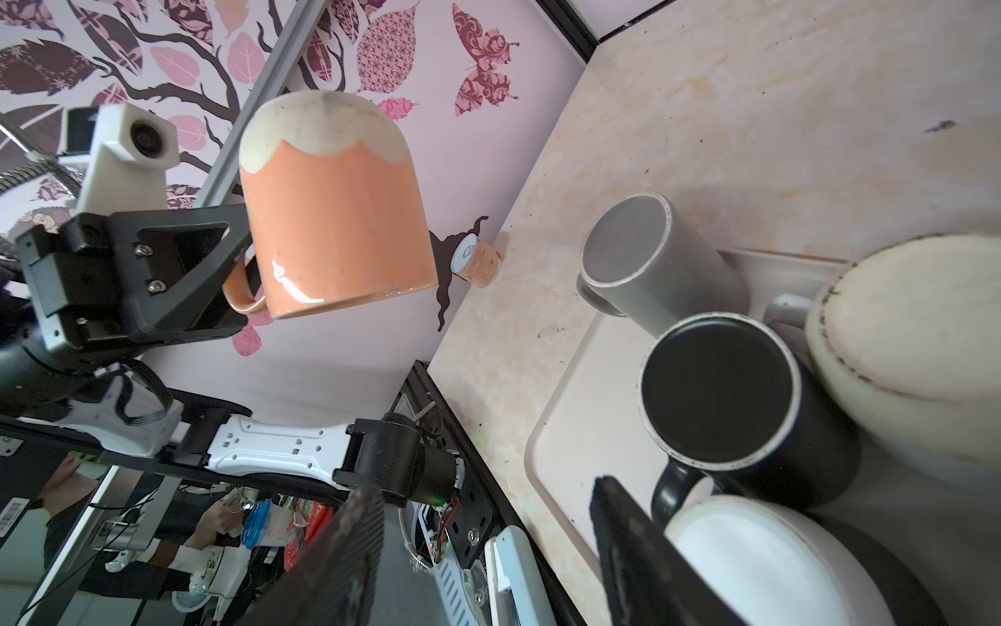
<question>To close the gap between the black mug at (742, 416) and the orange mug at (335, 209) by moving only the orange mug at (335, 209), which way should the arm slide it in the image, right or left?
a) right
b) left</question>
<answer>a</answer>
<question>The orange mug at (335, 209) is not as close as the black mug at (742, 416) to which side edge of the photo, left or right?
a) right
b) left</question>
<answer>a</answer>
